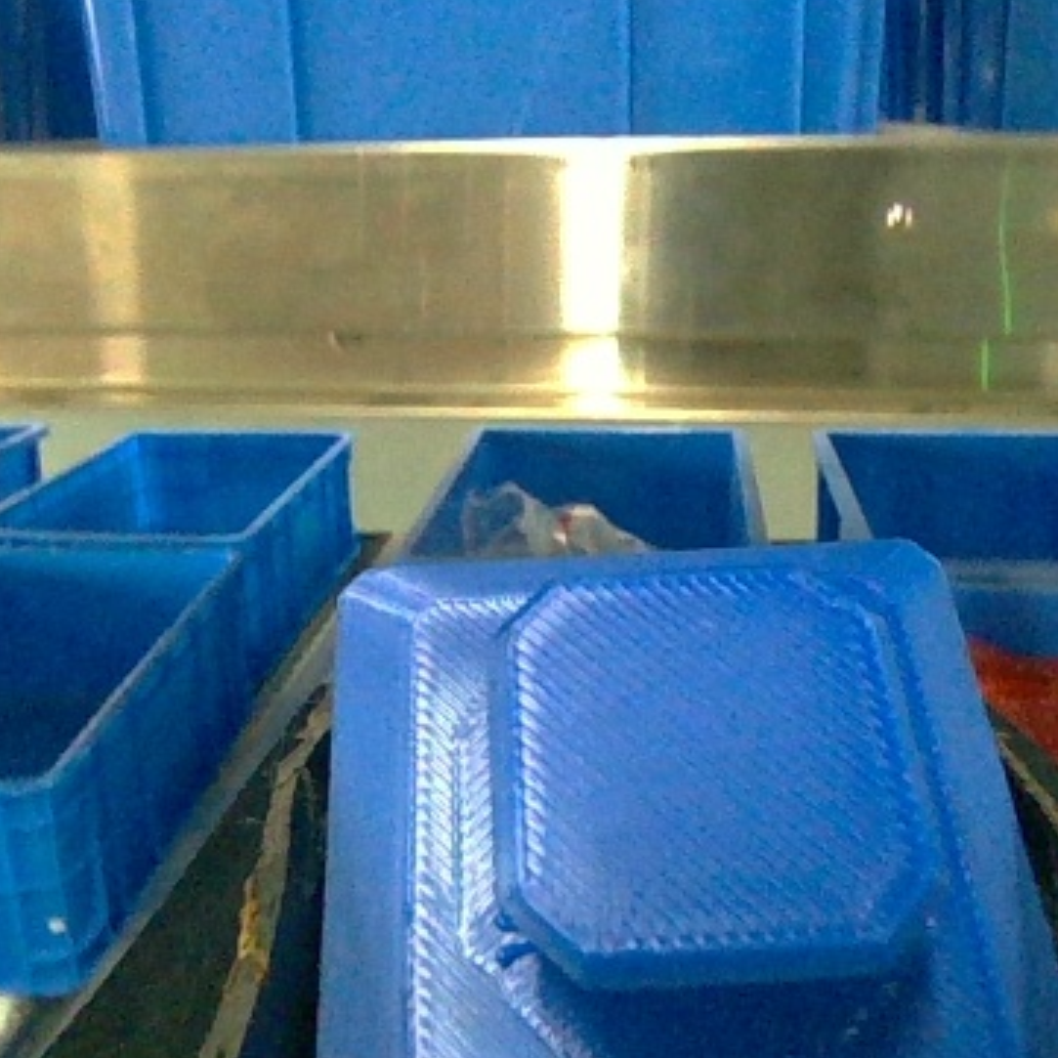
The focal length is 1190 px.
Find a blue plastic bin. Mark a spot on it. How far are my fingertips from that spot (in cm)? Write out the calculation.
Where the fingertips would meet: pixel (631, 730), depth ≈ 10.0 cm
Blue plastic bin: pixel (681, 871), depth ≈ 6.4 cm
Forward = object depth - fingertip depth = 6.4 - 10.0 = -3.6 cm
Right of the fingertips ≈ 0.0 cm
Down from the fingertips ≈ 0.0 cm
Total distance = √(forward² + right² + down²) = √((-3.6)² + 0.0² + 0.0²) = 3.6 cm
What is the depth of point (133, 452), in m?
1.583
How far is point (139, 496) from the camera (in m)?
1.605
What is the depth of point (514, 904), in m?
0.065
